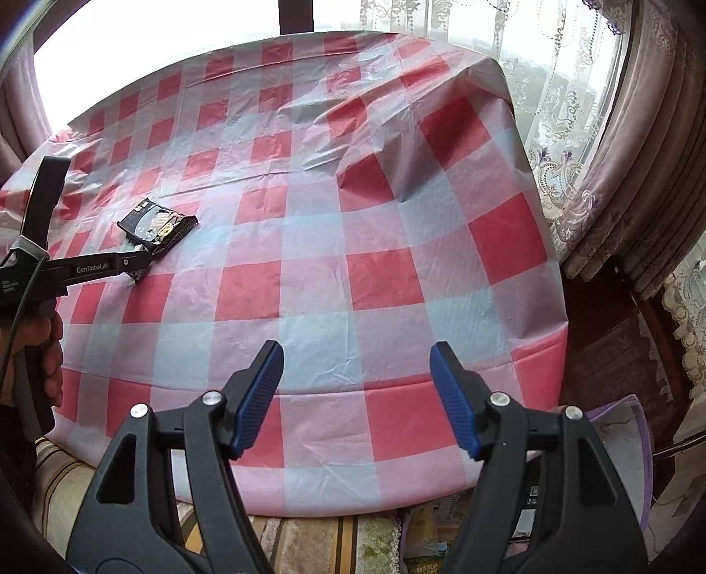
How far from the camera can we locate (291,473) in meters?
0.132

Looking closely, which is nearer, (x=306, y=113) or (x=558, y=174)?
(x=306, y=113)

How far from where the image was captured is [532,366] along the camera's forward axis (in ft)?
0.533

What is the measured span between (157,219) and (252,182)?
0.125 metres

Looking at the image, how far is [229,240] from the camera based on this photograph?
24.6cm

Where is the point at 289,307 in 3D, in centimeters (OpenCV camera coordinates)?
(-5.2, 2.6, 20.4)

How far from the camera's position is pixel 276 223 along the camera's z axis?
25.7cm

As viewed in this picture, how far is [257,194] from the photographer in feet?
0.937

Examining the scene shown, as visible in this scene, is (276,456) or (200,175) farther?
(200,175)

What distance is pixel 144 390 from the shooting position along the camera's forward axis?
0.154m

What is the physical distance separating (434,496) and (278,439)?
4.25 inches

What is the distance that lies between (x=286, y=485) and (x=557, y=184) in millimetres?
1189

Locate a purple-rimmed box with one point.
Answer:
(636,446)

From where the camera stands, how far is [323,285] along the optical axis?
0.711 ft

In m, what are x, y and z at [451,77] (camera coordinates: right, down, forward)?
(0.086, -0.178, 0.189)

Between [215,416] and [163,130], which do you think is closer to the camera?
[215,416]

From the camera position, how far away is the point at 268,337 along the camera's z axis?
189mm

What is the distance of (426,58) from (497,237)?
236 mm
